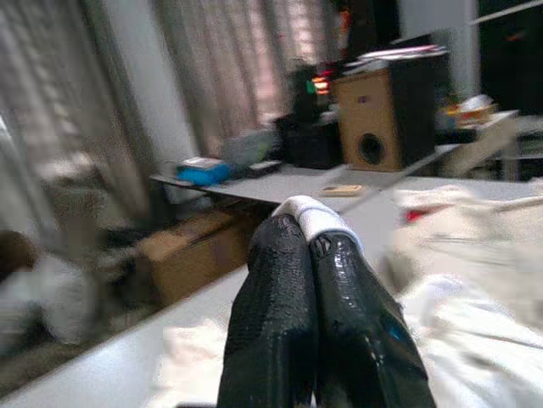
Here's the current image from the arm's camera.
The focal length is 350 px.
<question>Distance from camera: which is greater, the point at (466,343) or the point at (173,342)? Answer in a sentence.</question>
<answer>It would be the point at (173,342).</answer>
<question>distance from camera to the point at (445,259)? Tell me briefly.</question>
<answer>Approximately 484 mm.</answer>
<question>the depth at the point at (293,271)? Answer in a sentence.</question>
<answer>That's 68 mm.</answer>
<question>How far does the camera sit from the point at (266,222)? Tell me briefly.</question>
<answer>Maybe 91 mm.</answer>
